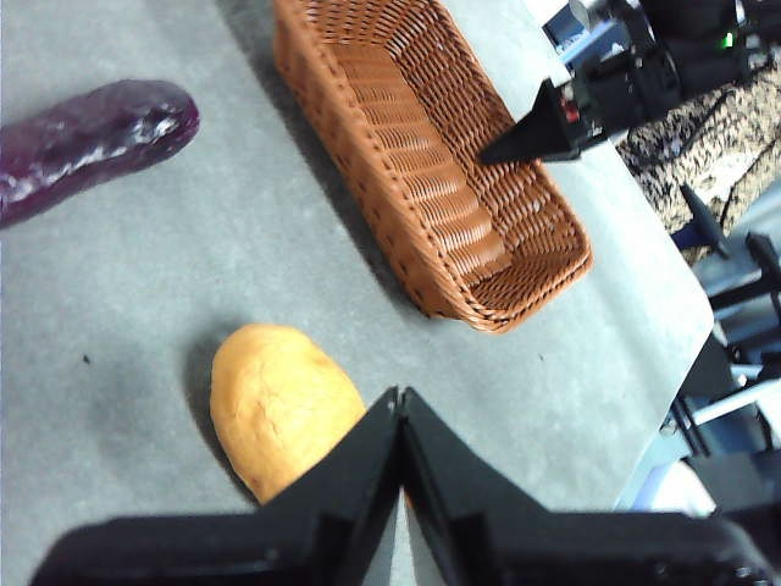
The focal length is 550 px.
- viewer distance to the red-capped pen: Not in this picture
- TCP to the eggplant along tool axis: 0.141 m
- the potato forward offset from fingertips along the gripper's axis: 0.083 m
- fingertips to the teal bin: Not in frame
